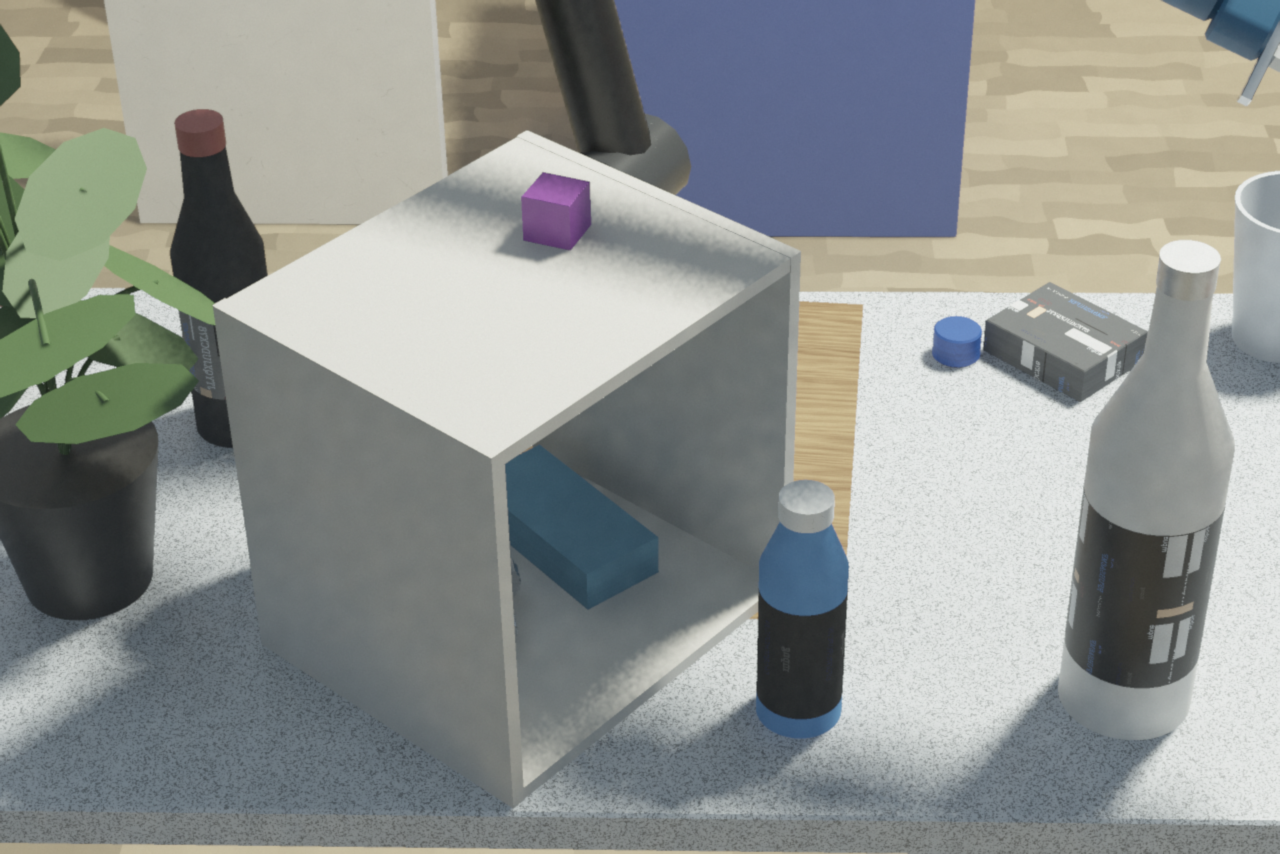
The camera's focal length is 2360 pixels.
**Would you say the cube located at (556, 211) or the cylinder located at (957, 341) is farther from the camera?**
the cylinder

**Please estimate how far the cylinder located at (957, 341) lies from the block located at (575, 530). Report lengths in cm.**
34cm

**Tell me the distance from the camera to the block located at (575, 530). Report lengths in cm.**
144cm

**please estimate depth for the spot at (1270, 343)
Report lengths in cm.**
162cm

**Determine whether the spot at (1267, 429) or the bottle located at (1150, 520) is closer to the camera.**
the bottle located at (1150, 520)

**depth from camera for the spot at (528, 322)
Report lengths in cm.**
125cm

**Could you figure out which of the spot at (322, 199) and the spot at (278, 423) is farther away?**
the spot at (322, 199)

